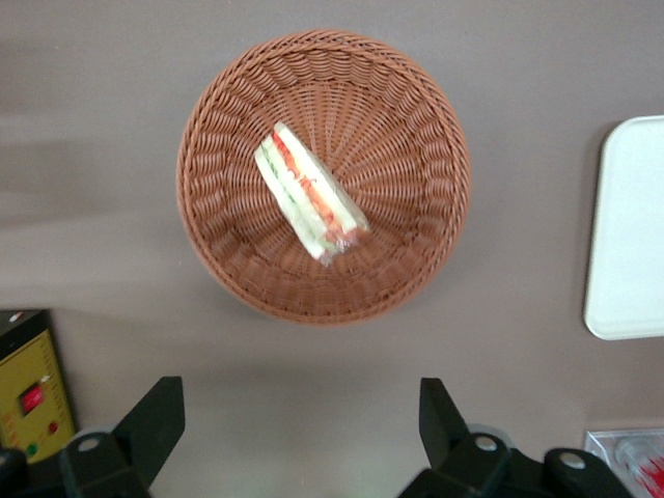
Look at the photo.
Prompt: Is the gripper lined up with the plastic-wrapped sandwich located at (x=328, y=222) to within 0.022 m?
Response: no

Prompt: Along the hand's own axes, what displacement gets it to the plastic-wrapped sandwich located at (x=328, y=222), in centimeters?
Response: right by 0.8 cm / up by 4.9 cm / forward by 19.0 cm

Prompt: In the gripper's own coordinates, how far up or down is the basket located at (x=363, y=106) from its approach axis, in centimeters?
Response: up by 16.2 cm

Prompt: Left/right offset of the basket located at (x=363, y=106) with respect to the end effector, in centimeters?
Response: right by 4.4 cm

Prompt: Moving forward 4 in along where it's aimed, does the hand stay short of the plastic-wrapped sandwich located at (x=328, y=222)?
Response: yes

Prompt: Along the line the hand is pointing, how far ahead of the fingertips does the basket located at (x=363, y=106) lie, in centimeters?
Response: 28.5 cm

